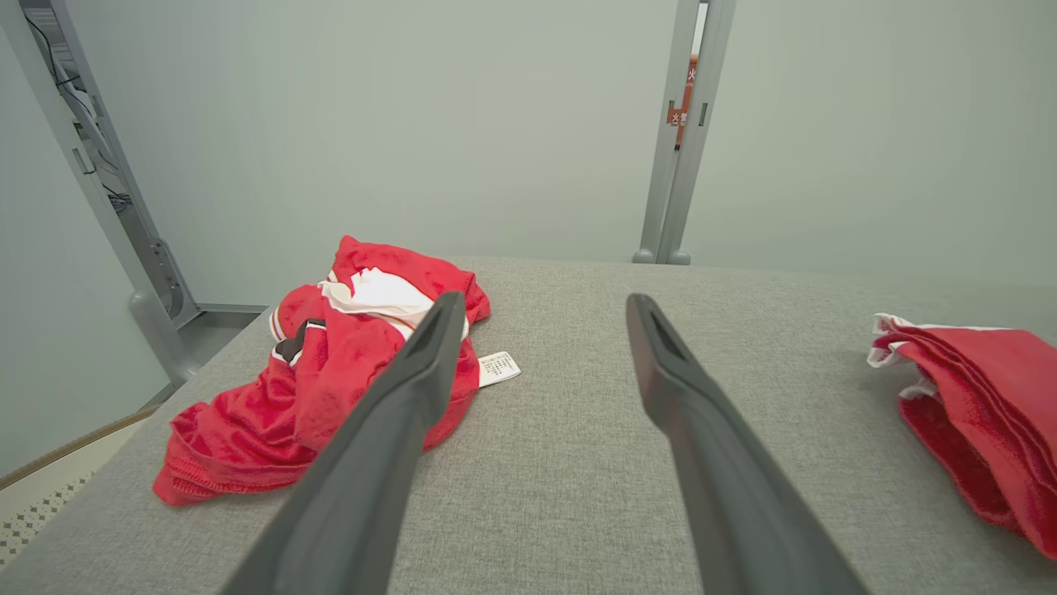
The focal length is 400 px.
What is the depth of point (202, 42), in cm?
60.9
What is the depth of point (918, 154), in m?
0.64
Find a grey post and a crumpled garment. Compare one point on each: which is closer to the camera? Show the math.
Grey post: pixel (682, 140), depth ~ 66.0 cm
Crumpled garment: pixel (331, 372), depth ~ 19.8 cm
Depths: 19.8 < 66.0
Answer: crumpled garment
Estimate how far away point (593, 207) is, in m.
0.72
